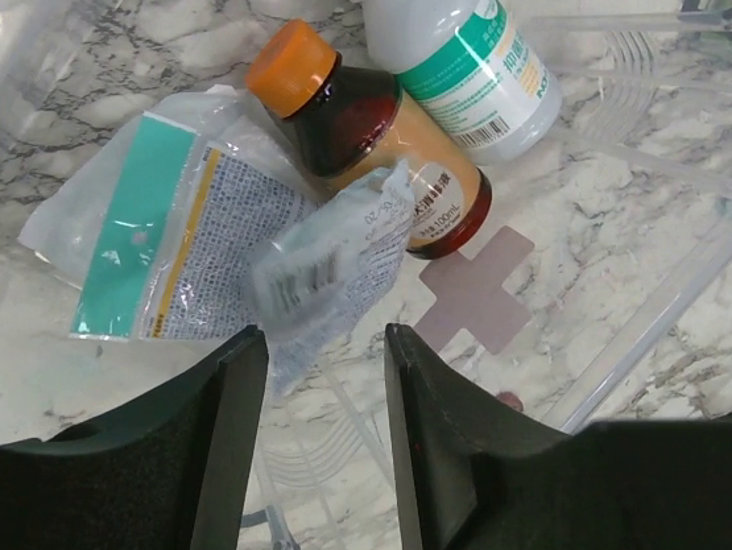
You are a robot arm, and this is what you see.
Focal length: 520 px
[INFO] the brown bottle located at <359, 132> z distance from camera: 17 centimetres
[INFO] far object the small sachet located at <318, 265> vs the spot at pixel <706, 13>: the spot at pixel <706, 13>
[INFO] Distance (the spot at pixel <112, 46>, the brown bottle located at <359, 132>): 9 centimetres
[INFO] depth at the white bottle located at <464, 54>: 17 centimetres
[INFO] range the small sachet located at <318, 265> to the white bottle located at <464, 54>: 9 centimetres
[INFO] the spot at pixel <706, 13> / the spot at pixel <181, 67> distance: 26 centimetres
[INFO] the spot at pixel <181, 67> depth value: 18 centimetres
